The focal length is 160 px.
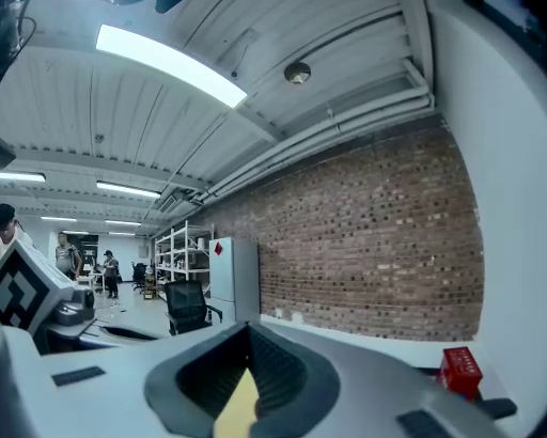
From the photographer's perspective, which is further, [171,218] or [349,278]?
[171,218]

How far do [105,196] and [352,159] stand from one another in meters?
4.952

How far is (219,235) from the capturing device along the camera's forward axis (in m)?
3.046

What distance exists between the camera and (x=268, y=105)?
163.7 centimetres

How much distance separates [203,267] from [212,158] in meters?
2.228

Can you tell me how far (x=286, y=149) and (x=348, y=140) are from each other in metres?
0.730

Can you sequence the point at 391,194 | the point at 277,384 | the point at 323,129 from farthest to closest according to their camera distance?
the point at 323,129
the point at 391,194
the point at 277,384

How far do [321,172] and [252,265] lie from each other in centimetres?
149.8

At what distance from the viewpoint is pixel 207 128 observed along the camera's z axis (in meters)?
1.813

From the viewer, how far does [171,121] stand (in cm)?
155.2

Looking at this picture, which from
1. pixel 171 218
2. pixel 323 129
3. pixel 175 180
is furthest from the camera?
pixel 171 218

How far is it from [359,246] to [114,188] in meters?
3.586

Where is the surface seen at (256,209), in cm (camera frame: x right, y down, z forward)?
(-25.4, -14.4, 251.0)

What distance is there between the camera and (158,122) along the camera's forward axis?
1.505 metres

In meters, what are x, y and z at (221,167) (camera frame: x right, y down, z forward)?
(-0.887, -0.929, 2.710)

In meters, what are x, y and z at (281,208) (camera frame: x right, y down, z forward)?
(0.112, -0.140, 2.232)

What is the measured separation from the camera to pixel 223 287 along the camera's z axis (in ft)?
6.096

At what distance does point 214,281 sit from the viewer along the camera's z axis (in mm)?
1976

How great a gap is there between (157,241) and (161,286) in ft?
4.857

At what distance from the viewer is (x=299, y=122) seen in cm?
192.9

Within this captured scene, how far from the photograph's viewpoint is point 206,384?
0.056m

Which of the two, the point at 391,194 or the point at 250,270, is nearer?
the point at 391,194

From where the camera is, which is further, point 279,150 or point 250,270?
point 250,270
